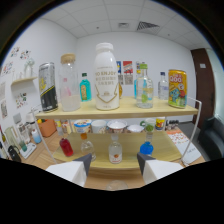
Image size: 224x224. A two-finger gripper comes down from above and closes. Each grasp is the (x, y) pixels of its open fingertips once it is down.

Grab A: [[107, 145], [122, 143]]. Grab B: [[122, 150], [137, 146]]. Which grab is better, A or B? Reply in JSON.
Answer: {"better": "A", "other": "misses"}

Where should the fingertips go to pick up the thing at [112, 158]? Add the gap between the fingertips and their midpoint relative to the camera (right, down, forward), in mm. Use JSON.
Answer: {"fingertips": [[105, 147], [125, 141]], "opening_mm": 57, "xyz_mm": [10, 85, 222]}

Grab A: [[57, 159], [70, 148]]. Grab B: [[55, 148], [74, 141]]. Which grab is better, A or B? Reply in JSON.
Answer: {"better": "B", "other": "finger_hits_object"}

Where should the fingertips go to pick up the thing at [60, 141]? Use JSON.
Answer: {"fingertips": [[60, 151], [71, 142]]}

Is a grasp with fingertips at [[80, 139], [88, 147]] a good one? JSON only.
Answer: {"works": true}

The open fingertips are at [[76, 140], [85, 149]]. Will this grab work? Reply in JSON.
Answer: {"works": false, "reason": "slips"}

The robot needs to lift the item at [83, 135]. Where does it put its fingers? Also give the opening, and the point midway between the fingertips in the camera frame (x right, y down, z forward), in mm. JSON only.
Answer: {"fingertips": [[80, 144], [90, 140]], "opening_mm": 33, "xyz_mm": [-77, 87, 236]}

